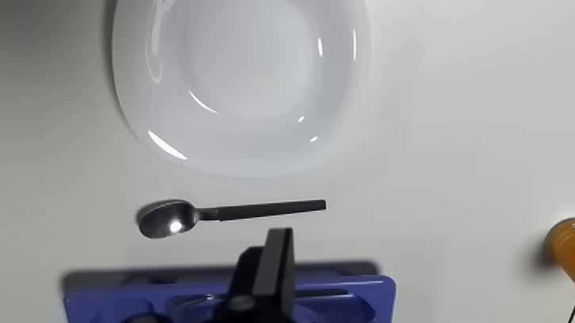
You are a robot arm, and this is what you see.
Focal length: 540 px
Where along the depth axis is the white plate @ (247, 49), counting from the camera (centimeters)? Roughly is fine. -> About 50 centimeters from the camera.
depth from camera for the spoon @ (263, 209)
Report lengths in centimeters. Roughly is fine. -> It's 57 centimeters away.
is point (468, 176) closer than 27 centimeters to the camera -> nope
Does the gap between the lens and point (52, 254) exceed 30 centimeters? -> yep
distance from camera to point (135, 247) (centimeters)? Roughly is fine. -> Somewhere near 59 centimeters.
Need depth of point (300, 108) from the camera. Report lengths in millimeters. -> I'd estimate 528 millimeters.
